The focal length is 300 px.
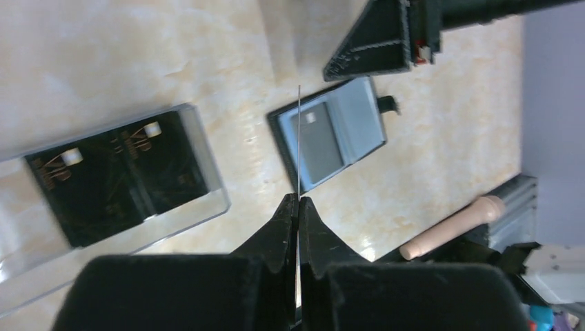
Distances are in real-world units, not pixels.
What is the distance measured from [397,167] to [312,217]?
0.36m

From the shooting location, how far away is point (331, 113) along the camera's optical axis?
1.162ft

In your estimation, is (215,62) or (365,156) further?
(365,156)

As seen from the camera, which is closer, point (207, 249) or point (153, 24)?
point (153, 24)

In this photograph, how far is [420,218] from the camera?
49.0 centimetres

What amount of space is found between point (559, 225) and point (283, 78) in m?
0.74

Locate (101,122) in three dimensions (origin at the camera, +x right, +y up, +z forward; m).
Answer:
(-0.165, 0.036, 0.248)

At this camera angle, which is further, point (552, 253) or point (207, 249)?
point (552, 253)

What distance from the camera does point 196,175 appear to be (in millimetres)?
287

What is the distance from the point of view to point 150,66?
261 mm

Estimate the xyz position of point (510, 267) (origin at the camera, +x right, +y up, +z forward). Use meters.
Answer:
(0.314, -0.151, 0.433)

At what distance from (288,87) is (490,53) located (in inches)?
16.51

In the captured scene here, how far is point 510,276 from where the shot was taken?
0.43 metres

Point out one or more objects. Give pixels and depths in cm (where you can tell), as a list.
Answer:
- credit card (319, 141): 35.1 cm
- clear box (214, 198)

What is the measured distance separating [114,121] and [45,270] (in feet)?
0.44

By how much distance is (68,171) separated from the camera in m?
0.24

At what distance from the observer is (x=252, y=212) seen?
0.33 m

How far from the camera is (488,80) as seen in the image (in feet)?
1.75
